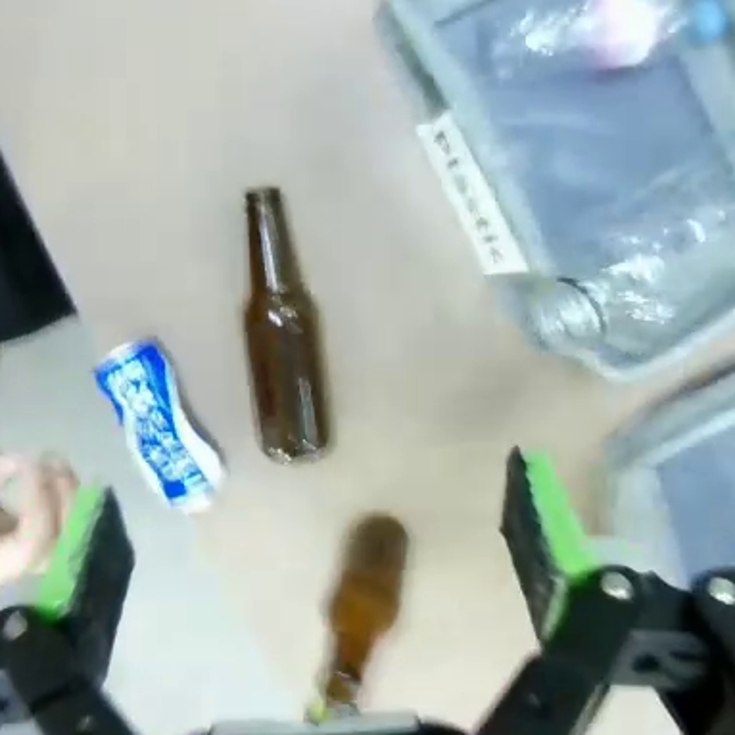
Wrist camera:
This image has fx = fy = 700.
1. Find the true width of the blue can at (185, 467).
5 cm.
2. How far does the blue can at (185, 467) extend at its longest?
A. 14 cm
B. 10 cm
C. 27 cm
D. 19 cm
A
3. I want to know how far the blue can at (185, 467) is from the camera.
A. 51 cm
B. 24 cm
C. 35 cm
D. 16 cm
A
